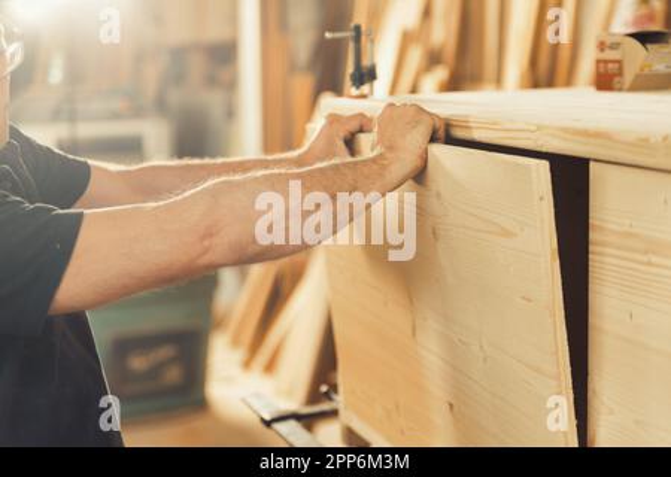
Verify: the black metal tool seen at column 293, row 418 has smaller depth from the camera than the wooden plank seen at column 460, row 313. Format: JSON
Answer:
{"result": false}
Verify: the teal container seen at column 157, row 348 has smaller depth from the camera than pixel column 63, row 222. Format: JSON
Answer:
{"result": false}
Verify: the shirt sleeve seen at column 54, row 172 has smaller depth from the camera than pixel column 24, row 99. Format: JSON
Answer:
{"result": true}
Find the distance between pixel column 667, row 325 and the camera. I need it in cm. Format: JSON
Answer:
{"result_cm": 179.5}
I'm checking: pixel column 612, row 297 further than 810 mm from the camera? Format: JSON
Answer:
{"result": true}
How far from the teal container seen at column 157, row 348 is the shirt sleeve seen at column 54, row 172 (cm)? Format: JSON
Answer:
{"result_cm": 152.4}
